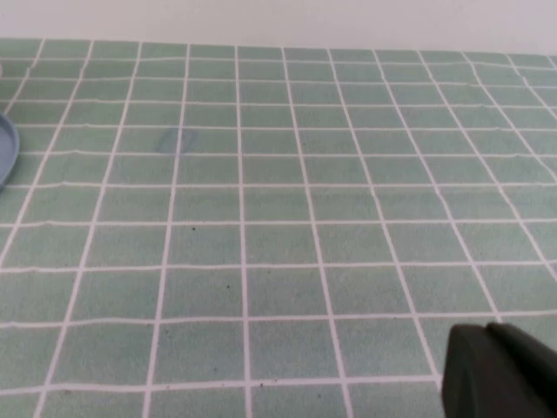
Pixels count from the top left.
depth from camera for the spot at pixel (180, 191)
(in mm) No need to be exact. Just the number. 373
Please give distance of the spot at pixel (533, 394) from the spot at pixel (533, 117). (in mm) No need to be exact. Just the number. 452
Tell me how far it is between the spot at pixel (401, 50) and the spot at pixel (511, 305). (in mm) No need to be exact. Just the number. 339
